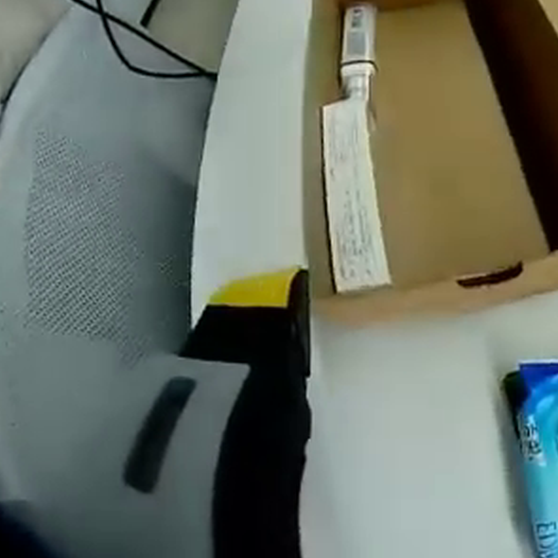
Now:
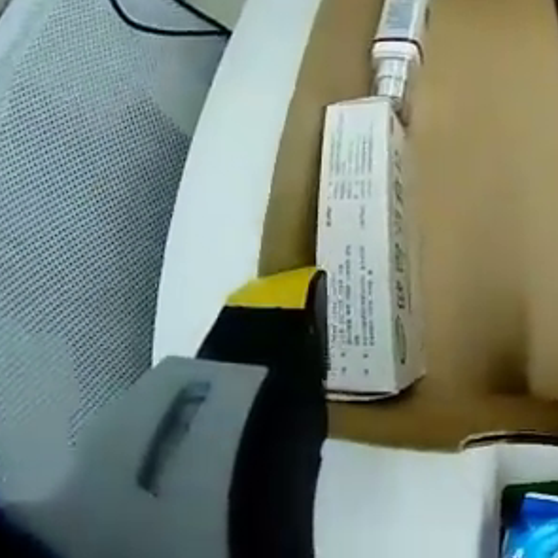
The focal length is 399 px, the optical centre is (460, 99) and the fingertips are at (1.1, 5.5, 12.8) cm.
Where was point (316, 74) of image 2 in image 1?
[311, 91]
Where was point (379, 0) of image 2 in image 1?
[339, 35]
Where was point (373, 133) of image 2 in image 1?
[359, 119]
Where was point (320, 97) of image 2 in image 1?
[316, 103]
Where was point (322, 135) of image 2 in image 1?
[322, 127]
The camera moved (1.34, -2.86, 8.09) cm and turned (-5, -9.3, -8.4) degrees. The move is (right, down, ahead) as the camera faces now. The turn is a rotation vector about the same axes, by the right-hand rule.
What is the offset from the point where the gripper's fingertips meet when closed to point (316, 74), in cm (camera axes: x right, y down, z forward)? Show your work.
Match in image 1: (311, 91)
Lens distortion: small
Without the rotation = (311, 91) rotated by (5, 9.3, 8.4) degrees = (385, 41)
Parallax in x = 385 - 316 = 69 px
Pixels from centre = 385 - 460 = -75 px
Depth = (focal length · move right - pixels from centre · move ahead) / parallax = (399 · 1.34 - (-75) · 8.09) / 69 = (534.66 - (-606.75)) / 69 = 1141.41 / 69 = 16.5 cm
Right of the camera ≈ -6.2 cm
Down from the camera ≈ -1.1 cm
From the fingertips = (right, down, depth) - fingertips = (-6.2, -1.1, 16.5) - (1.1, 5.5, 12.8) = (-7.3, -6.6, 3.7) cm
Between the fingers? no
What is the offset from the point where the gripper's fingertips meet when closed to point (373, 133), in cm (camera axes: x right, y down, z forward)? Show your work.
Match in image 1: (359, 119)
Lens distortion: small
Without the rotation = (359, 119) rotated by (5, 9.3, 8.4) degrees = (426, 74)
Parallax in y = 74 - 133 = -59 px
Pixels from centre = 74 - 99 = -25 px
Depth = (focal length · move down - pixels from centre · move ahead) / parallax = (399 · (-2.86) - (-25) · 8.09) / (-59) = (-1141.14 - (-202.25)) / (-59) = -938.89 / (-59) = 15.9 cm
Right of the camera = (x - centre x) · depth / focal length = (373 - 460) · 15.9 / 399 = -3.5 cm
Down from the camera = (y - centre y) · depth / focal length = (133 - 99) · 15.9 / 399 = 1.4 cm
From the fingertips = (right, down, depth) - fingertips = (-3.5, 1.4, 15.9) - (1.1, 5.5, 12.8) = (-4.6, -4.1, 3.1) cm
Between the fingers? no
